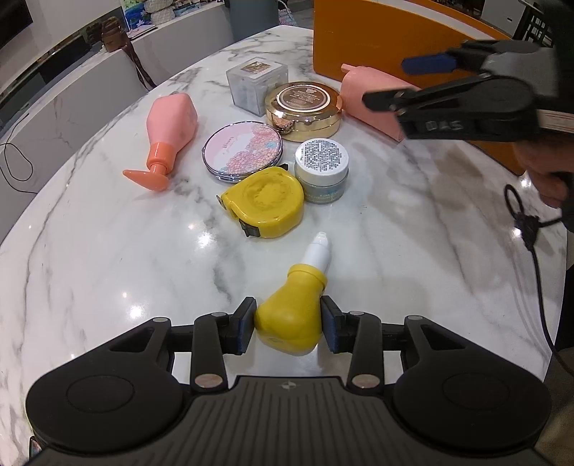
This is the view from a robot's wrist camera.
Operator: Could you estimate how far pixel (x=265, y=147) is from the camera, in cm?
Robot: 21.9 centimetres from the camera.
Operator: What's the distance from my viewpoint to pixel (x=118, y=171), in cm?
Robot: Depth: 24.1 centimetres.
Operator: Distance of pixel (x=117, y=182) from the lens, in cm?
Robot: It's 23.3 centimetres away.
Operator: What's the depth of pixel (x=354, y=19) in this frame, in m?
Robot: I'd estimate 0.210 metres.
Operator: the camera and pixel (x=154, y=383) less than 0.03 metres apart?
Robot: no
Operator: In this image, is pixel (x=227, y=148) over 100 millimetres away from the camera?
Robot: yes
